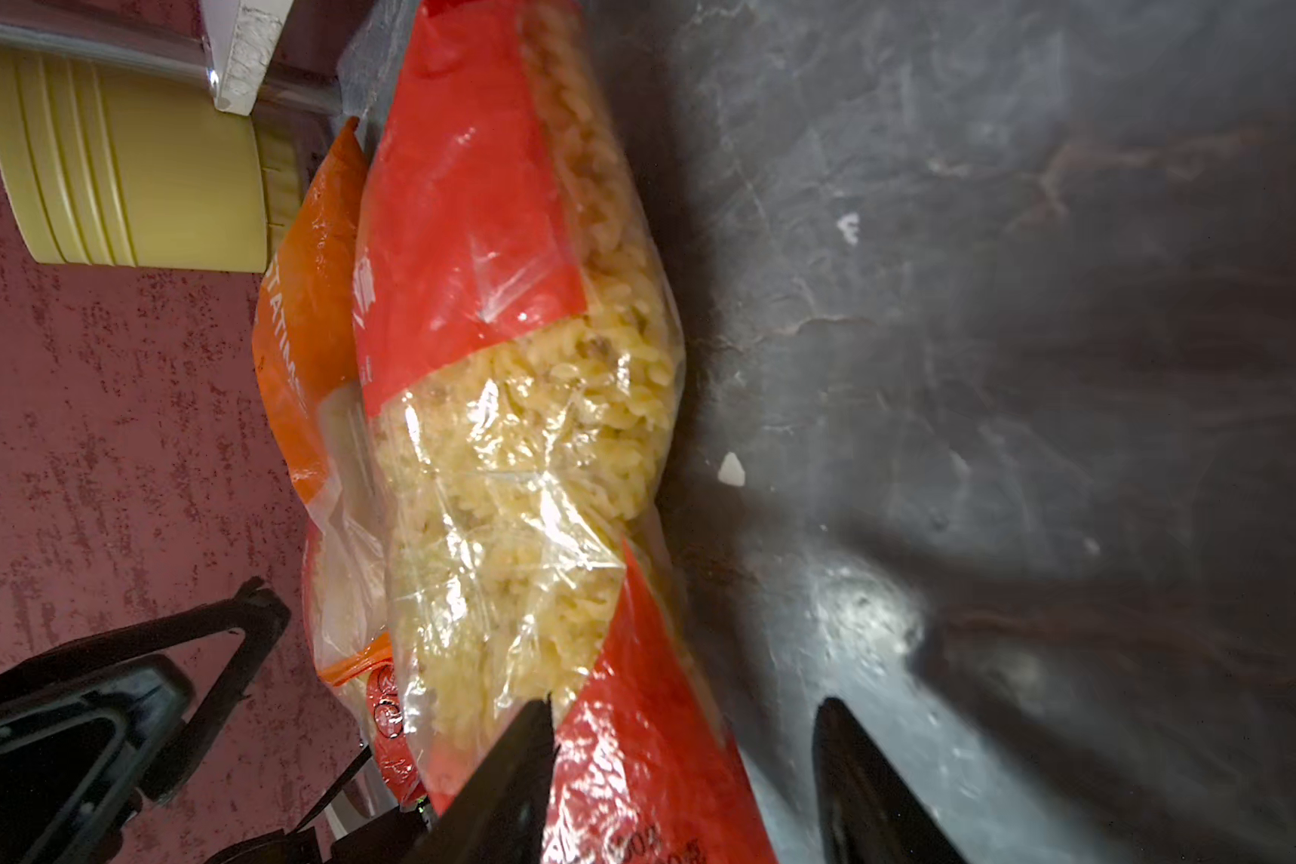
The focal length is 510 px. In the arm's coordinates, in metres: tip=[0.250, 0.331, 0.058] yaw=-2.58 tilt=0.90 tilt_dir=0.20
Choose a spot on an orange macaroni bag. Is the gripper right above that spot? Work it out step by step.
Orange macaroni bag: pixel (303, 347)
Going straight down, the gripper lands at: (804, 642)
Error right in the picture ~ -0.264 m
Error up in the picture ~ 0.062 m
Picture right, in the arm's axes = (cos(yaw), sin(yaw)) = (cos(-2.58), sin(-2.58)) = (-0.846, -0.533)
Picture up, in the arm's axes = (-sin(yaw), cos(yaw)) = (0.533, -0.846)
Move = error right * picture right + error up * picture up = -0.264 * (-0.846, -0.533) + 0.062 * (0.533, -0.846) = (0.256, 0.088) m
Goal = tip + move = (0.250, 0.331) + (0.256, 0.088) = (0.506, 0.419) m
Length of the move = sqrt(0.256**2 + 0.088**2) = 0.271 m
Lined up (within 0.02 m)? 0.271 >= 0.02, so no
